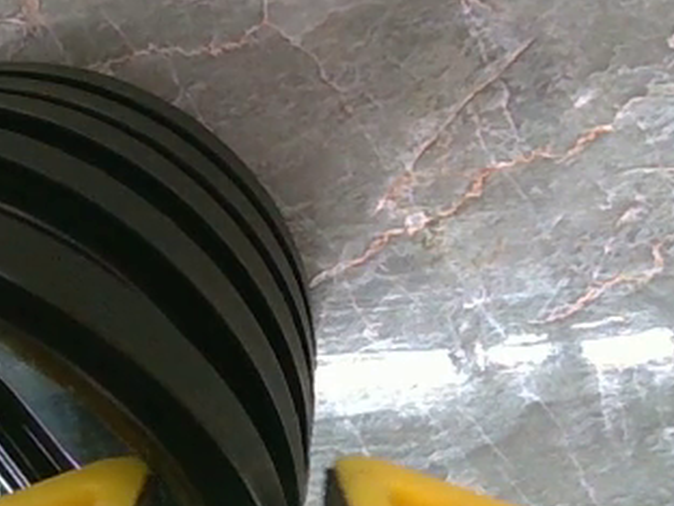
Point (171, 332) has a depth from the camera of 3 in.
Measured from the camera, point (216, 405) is 3 in away.
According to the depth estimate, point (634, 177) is 5 in from the camera.
